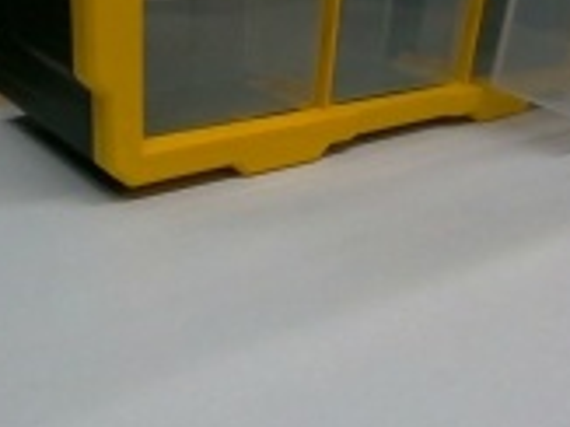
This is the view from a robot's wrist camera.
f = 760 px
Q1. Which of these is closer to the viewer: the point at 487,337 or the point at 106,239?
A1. The point at 487,337 is nearer.

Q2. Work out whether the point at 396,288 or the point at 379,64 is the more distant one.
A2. Farther: the point at 379,64

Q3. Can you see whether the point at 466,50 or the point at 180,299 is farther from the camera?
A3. Probably the point at 466,50.

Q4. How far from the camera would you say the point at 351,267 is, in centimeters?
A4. It's 30.8 cm away.

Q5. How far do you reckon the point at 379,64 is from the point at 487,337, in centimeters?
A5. 21.4 cm or so.

